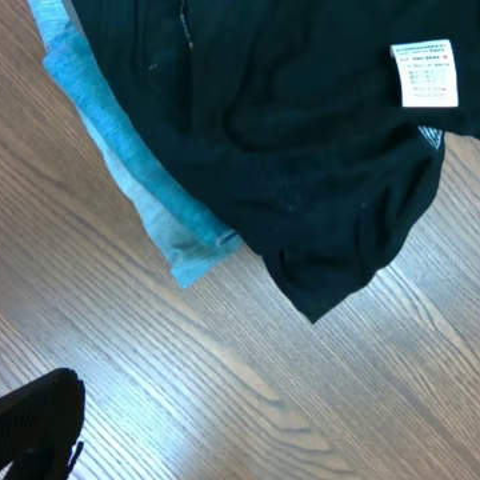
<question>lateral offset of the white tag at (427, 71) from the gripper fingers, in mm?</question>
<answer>Best guess: 59 mm to the right.</answer>
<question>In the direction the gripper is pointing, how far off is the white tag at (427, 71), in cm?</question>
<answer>It's 12.9 cm.</answer>
